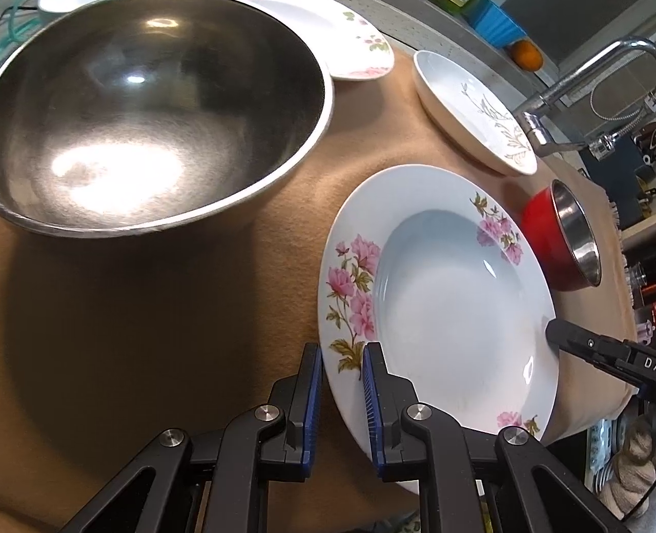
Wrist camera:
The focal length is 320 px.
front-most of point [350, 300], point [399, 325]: point [350, 300]
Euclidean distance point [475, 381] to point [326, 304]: 11.5 cm
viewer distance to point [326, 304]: 12.6 cm
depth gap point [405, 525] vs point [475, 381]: 34.1 cm
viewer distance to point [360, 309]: 13.6 cm
